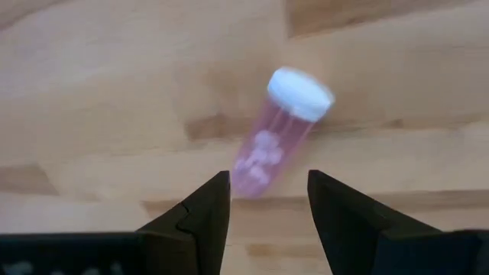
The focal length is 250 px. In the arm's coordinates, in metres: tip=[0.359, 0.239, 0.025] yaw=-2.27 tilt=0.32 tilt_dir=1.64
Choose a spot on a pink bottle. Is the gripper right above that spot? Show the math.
Pink bottle: at (282, 131)
Where the gripper would land: (279, 152)
Error right in the picture ≈ 0.000 m
Error up in the picture ≈ 0.012 m
Picture right, in the arm's axes = (cos(yaw), sin(yaw)) = (cos(-2.27), sin(-2.27)) = (-0.644, -0.765)
Picture up, in the arm's axes = (-sin(yaw), cos(yaw)) = (0.765, -0.644)
Move = error right · picture right + error up · picture up = 0.000 · (-0.644, -0.765) + 0.012 · (0.765, -0.644) = (0.009, -0.008) m
New position = tip + move = (0.359, 0.239) + (0.009, -0.008) = (0.368, 0.231) m
Length of the move = √(0.009² + (-0.008)²) = 0.012 m
Lined up (within 0.02 m)? 0.012 < 0.02, so yes
